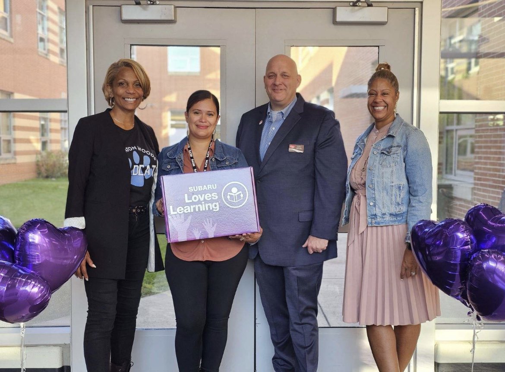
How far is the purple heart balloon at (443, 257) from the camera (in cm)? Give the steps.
Opposite edges: (463, 220), (464, 305)
Physical size ≈ 34.9 cm
Size in the image = sqrt((464 - 463)^2 + (305 - 220)^2) = 85 px
Focal length ≈ 460 px
Depth = focal length * physical size / size in the image = 460 * 34.9 / 85 = 188.9 cm
